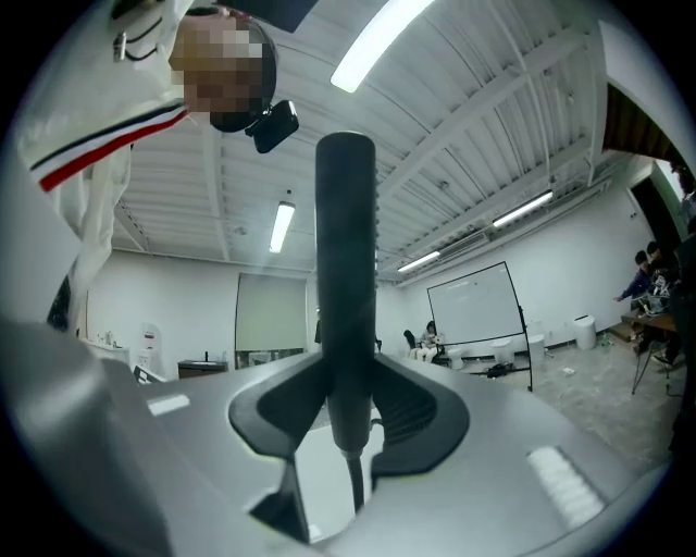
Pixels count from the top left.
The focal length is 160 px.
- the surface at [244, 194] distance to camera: 167cm.
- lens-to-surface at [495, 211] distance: 234cm.
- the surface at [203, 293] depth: 254cm.
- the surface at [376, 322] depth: 437cm.
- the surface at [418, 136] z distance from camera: 126cm.
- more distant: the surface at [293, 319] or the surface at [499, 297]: The surface at [293, 319].
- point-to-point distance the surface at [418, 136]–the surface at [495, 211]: 228cm.
